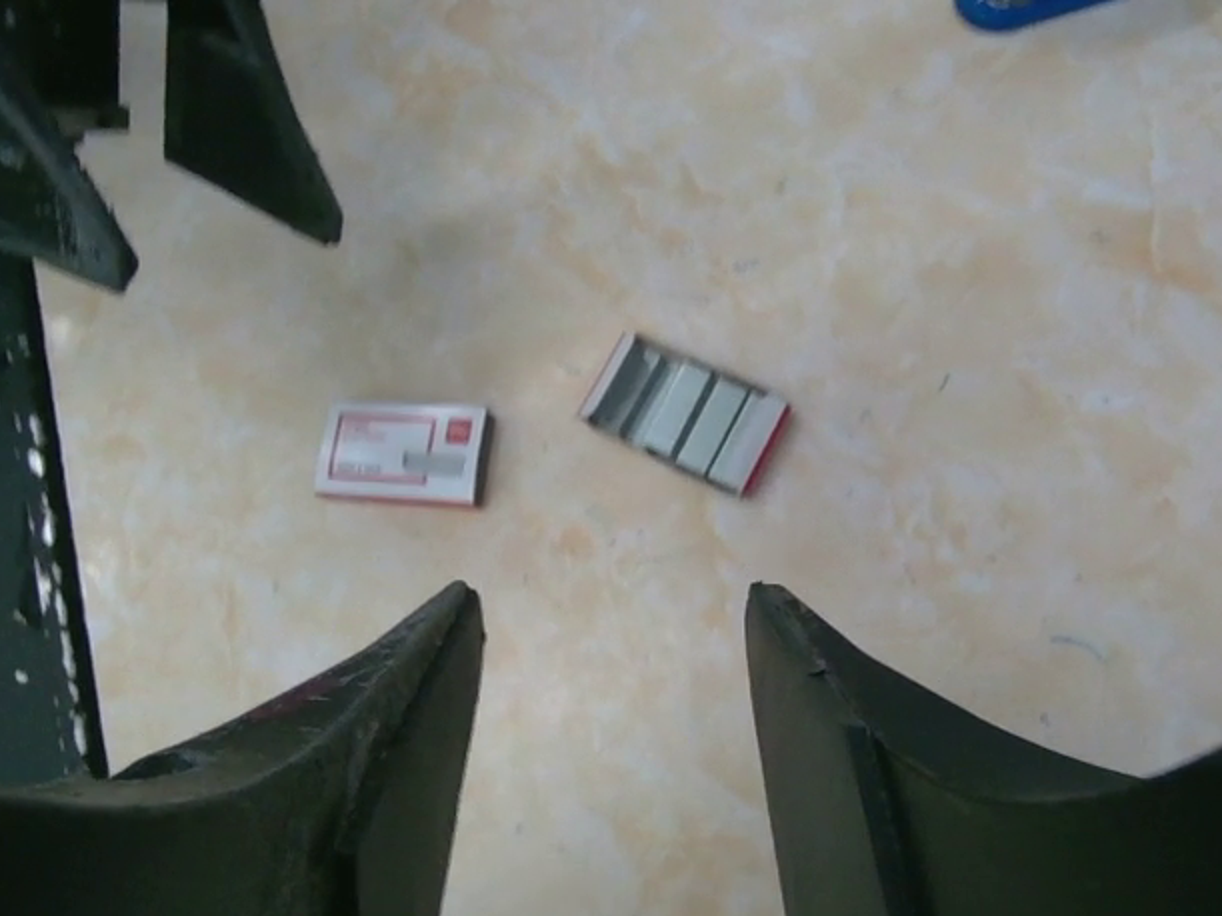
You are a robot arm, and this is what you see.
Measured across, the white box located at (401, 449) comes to 3.9 cm.
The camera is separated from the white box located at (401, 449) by 34.2 cm.
